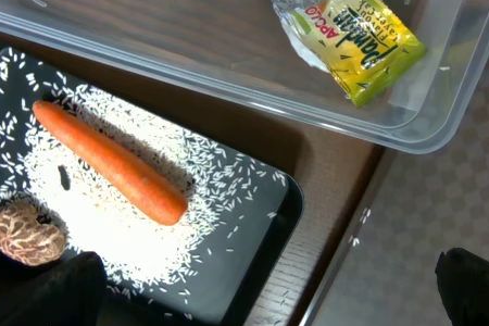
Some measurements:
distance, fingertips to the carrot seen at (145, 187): 7 in
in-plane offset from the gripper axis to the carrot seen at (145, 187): left by 4 in; down by 3 in
